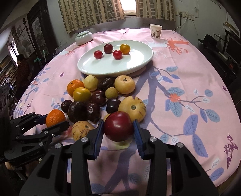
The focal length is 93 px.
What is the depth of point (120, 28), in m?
0.994
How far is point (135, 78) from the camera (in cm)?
23.0
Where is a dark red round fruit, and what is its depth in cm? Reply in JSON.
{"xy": [119, 127], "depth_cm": 10.3}
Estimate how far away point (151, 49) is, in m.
0.262
